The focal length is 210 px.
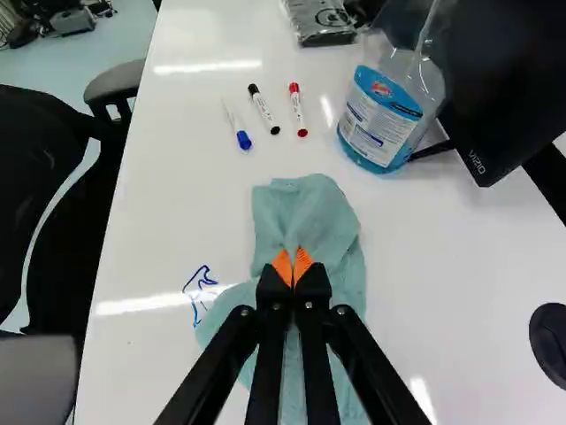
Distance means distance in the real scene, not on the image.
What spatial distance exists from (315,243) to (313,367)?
0.118 metres

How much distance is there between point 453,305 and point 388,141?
199mm

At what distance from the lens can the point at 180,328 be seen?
0.218 m

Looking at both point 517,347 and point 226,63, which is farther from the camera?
point 226,63

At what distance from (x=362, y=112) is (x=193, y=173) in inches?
9.50

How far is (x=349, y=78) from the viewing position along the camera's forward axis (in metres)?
0.403

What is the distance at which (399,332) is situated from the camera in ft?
0.713

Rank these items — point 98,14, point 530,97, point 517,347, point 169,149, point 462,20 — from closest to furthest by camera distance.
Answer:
point 530,97
point 517,347
point 462,20
point 169,149
point 98,14

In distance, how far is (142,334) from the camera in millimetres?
216

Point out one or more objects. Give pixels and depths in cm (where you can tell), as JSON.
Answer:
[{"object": "blue-capped marker", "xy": [244, 138], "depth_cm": 31.5}, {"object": "spray bottle", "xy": [382, 119], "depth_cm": 23.8}, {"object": "tabletop", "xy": [425, 302], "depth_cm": 23.0}, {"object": "towel", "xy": [305, 208]}, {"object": "black monitor", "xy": [513, 80], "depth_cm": 19.6}]

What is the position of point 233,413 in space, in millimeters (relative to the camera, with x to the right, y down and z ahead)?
(-52, 174, 188)

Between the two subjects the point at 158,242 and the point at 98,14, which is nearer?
the point at 158,242

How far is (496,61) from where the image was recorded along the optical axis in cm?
20.9

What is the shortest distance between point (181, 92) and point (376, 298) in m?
0.461

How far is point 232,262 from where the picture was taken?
9.78 inches

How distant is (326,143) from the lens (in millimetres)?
330

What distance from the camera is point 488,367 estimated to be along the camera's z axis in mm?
203

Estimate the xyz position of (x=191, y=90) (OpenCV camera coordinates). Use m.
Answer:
(-0.184, -0.239, 0.385)
